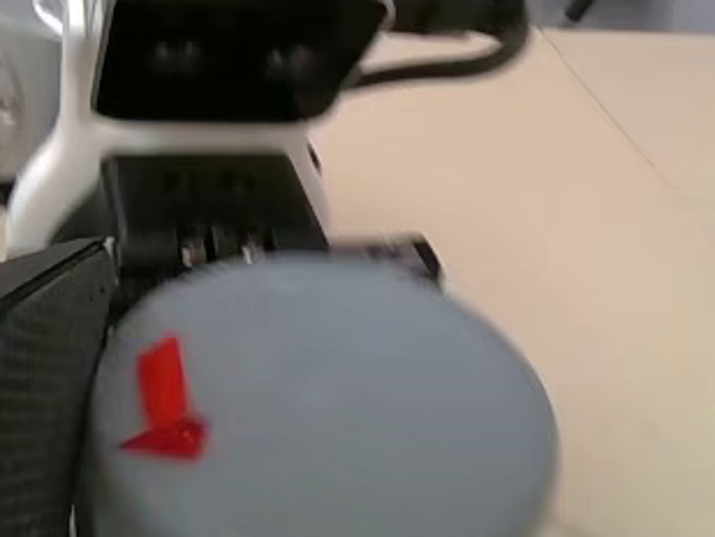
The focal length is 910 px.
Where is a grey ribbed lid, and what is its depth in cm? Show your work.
Position in the image: (373, 466)
Edges: (93, 432), (554, 432)
Apparent span = 554 − 93 = 461 px
Real span ≈ 4.6 cm
Distance from the camera = focal length × real span / apparent span = 910 × 4.6 / 461 = 9.1 cm
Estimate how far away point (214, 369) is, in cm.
9.5
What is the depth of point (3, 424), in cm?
7.0
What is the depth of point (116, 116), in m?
0.155
